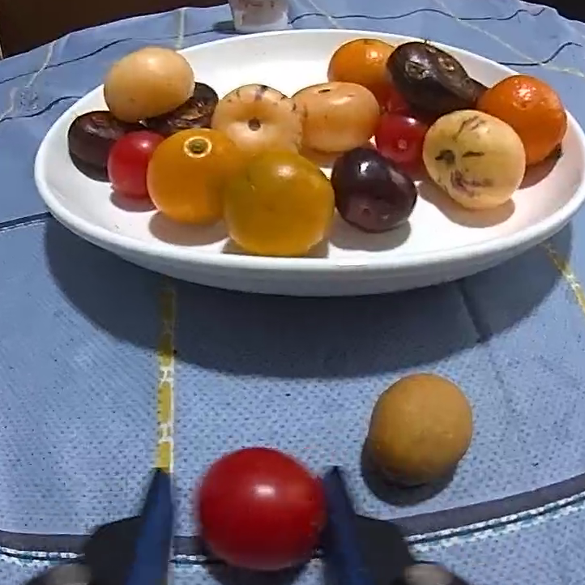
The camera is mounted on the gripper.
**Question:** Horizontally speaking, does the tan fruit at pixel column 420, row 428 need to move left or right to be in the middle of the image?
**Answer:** Left

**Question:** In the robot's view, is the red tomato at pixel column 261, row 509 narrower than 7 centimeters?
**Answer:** Yes

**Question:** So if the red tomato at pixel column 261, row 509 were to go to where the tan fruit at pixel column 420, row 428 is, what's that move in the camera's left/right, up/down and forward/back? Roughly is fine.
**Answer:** Right by 4 centimeters, then up by 2 centimeters, then forward by 1 centimeter

